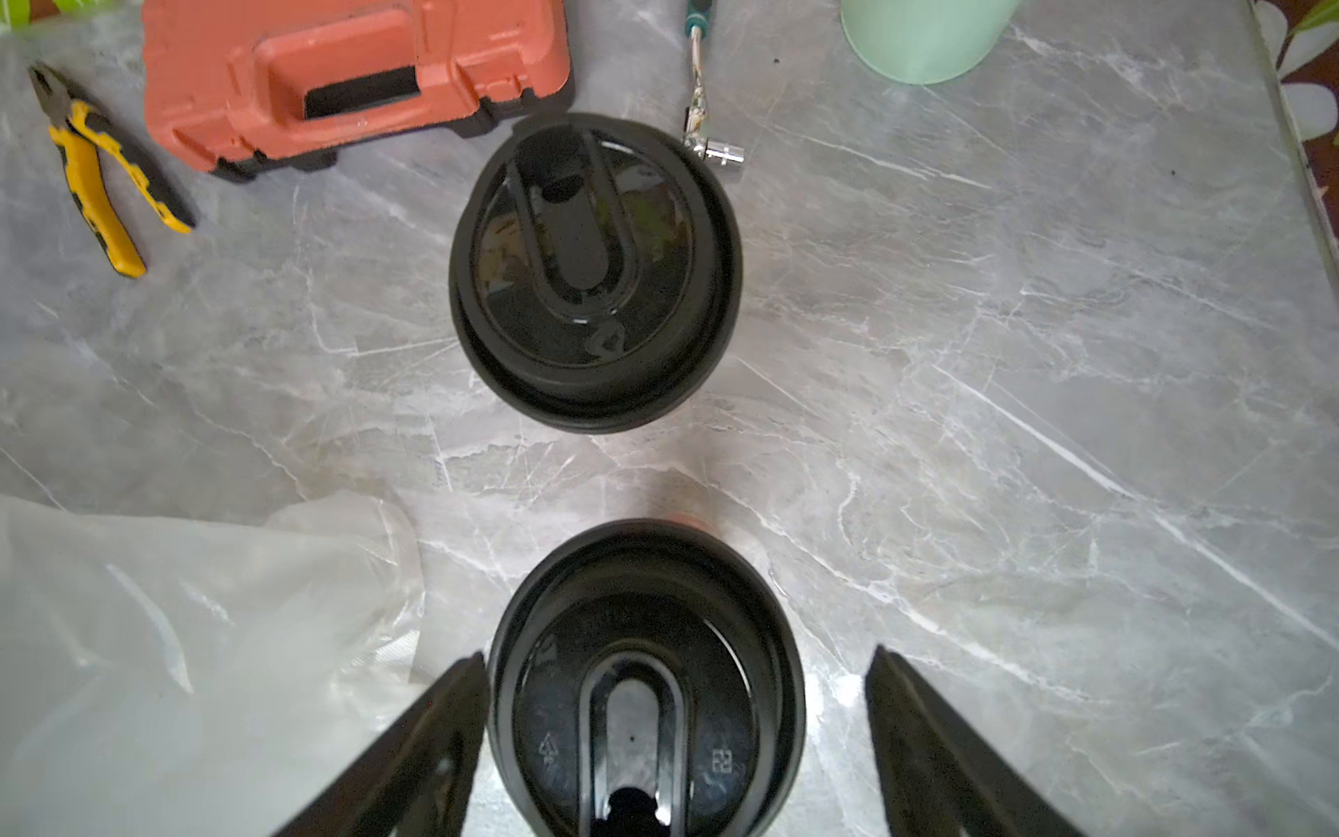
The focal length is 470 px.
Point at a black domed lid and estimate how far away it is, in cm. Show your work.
Location: (597, 236)
Edges: (452, 259), (737, 288)
Size in the image = √((737 − 452)² + (288 − 259)²) = 286 px
Real size ≈ 8.0 cm
Distance from the camera = focal length × real size / size in the image = 470 × 8.0 / 286 = 13.1 cm
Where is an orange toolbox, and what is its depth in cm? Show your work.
Location: (272, 79)
Edges: (146, 91), (572, 91)
Size in the image = 572 − 146 = 426 px
Real size ≈ 26.5 cm
Distance from the camera = focal length × real size / size in the image = 470 × 26.5 / 426 = 29.2 cm
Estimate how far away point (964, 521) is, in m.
0.287
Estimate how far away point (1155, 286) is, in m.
0.288
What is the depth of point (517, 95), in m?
0.297
